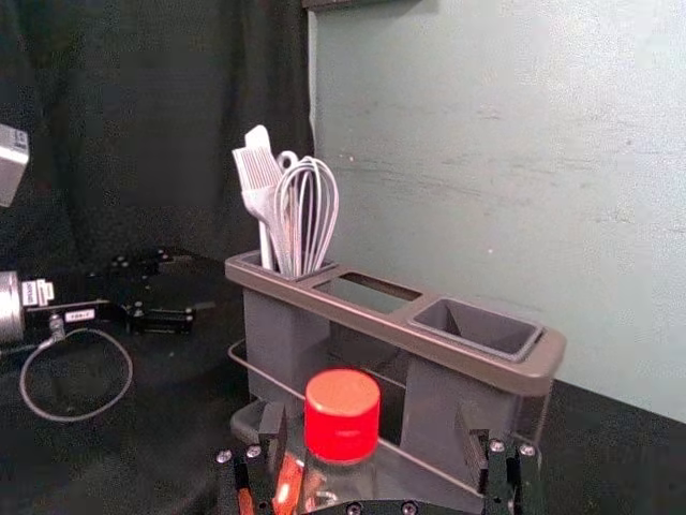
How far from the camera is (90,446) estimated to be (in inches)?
13.88

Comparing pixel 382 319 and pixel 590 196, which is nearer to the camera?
pixel 382 319

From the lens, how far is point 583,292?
70.1 centimetres

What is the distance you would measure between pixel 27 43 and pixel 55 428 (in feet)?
1.909

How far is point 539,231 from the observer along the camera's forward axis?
718mm

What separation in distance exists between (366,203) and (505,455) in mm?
798

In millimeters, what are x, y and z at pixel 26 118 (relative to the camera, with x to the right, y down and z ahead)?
(-489, -216, 647)

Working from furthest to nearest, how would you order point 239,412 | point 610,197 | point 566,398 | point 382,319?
1. point 610,197
2. point 566,398
3. point 239,412
4. point 382,319

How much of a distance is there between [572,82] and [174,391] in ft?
2.261

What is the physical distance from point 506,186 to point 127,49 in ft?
2.264

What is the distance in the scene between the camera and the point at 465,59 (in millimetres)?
716

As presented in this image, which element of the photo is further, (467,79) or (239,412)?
(467,79)

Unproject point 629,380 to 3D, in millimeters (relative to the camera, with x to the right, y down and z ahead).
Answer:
(477, 203, 694)

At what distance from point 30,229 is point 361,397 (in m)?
0.747

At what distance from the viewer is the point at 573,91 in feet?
2.088

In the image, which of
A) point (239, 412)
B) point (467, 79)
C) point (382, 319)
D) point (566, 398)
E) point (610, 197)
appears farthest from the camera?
point (467, 79)

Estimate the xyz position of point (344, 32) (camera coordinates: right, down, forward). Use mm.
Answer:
(5, -451, 839)

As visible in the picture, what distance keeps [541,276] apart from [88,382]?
0.688 m

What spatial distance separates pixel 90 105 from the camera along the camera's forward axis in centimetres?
70.4

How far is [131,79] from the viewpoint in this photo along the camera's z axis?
0.728 metres

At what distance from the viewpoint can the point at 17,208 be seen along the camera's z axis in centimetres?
66.5

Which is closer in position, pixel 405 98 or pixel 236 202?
pixel 405 98

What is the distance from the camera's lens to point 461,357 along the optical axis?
0.701 ft
